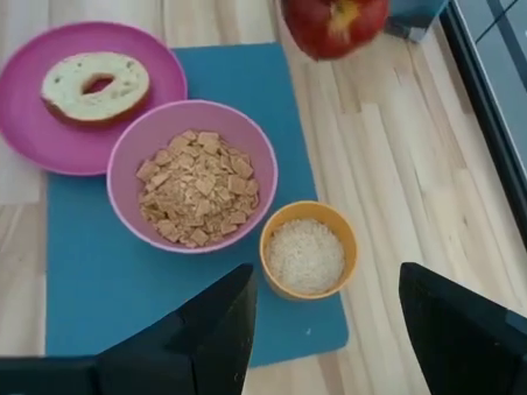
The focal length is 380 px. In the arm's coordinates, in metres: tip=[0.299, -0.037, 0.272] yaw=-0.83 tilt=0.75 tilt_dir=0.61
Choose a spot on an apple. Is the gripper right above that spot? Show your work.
Apple: at (335, 25)
Where the gripper would land: (273, 340)
Gap right in the image ≈ 0.024 m
Gap up in the image ≈ 0.188 m
Image right, in the arm's axes = (cos(yaw), sin(yaw)) = (cos(-0.83), sin(-0.83)) = (0.675, -0.738)
Image up, in the arm's axes = (-sin(yaw), cos(yaw)) = (0.738, 0.675)
Move = gap right × image right + gap up × image up = 0.024 × (0.675, -0.738) + 0.188 × (0.738, 0.675) = (0.155, 0.109) m
New position = tip + move = (0.299, -0.037) + (0.155, 0.109) = (0.454, 0.072) m
Length of the move = √(0.155² + 0.109²) = 0.189 m
Lined up (within 0.02 m)? 0.189 ≥ 0.02, so no
